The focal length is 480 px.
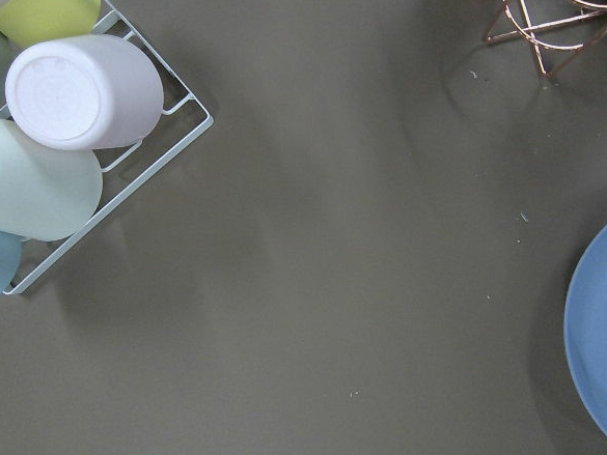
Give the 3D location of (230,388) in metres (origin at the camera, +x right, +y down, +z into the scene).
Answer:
(-0.060, 0.134, 0.404)

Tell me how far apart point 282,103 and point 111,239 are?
0.190 meters

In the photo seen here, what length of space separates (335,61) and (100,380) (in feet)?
1.113

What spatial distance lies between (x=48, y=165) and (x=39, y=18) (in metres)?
0.108

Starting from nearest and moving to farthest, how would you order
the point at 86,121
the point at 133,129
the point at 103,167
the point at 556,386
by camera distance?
1. the point at 86,121
2. the point at 133,129
3. the point at 556,386
4. the point at 103,167

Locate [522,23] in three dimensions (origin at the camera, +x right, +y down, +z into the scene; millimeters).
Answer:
(188, -176, 408)

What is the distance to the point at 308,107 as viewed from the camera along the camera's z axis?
1.362 ft

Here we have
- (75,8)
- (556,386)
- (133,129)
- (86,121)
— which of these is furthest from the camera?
(556,386)

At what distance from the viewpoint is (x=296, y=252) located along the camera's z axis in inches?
16.05

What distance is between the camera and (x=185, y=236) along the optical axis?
415 millimetres

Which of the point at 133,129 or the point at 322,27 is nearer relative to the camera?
the point at 133,129

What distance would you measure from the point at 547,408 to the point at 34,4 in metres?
0.475

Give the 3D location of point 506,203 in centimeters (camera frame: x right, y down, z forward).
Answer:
(16.9, -2.0, 39.8)

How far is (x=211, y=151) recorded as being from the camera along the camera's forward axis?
41.9 cm

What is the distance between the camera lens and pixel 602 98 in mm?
398

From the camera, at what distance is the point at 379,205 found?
40.5cm

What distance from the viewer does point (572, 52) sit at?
1.319 ft

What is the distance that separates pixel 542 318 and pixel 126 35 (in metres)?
0.426

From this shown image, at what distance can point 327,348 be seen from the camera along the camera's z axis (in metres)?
0.400

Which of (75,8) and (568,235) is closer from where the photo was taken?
(75,8)

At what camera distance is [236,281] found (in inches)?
16.13

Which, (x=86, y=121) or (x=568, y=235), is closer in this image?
(x=86, y=121)

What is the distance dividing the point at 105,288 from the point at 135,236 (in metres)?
0.051
